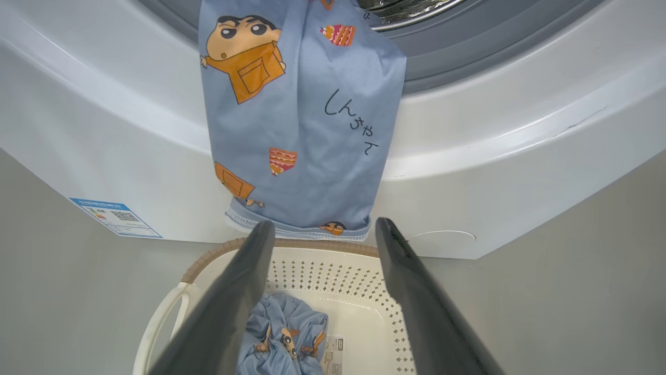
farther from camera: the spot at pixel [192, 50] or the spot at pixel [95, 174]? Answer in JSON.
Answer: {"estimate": "spot at pixel [95, 174]"}
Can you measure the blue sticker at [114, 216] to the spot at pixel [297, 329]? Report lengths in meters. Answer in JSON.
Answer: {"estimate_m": 0.260}
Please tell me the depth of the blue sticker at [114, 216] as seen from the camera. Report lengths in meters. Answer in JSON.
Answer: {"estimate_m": 0.299}
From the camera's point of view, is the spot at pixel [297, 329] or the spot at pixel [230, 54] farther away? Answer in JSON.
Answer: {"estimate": "spot at pixel [297, 329]"}
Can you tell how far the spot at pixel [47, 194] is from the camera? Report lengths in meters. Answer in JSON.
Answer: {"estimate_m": 0.395}
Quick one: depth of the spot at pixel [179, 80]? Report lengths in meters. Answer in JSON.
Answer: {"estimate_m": 0.168}
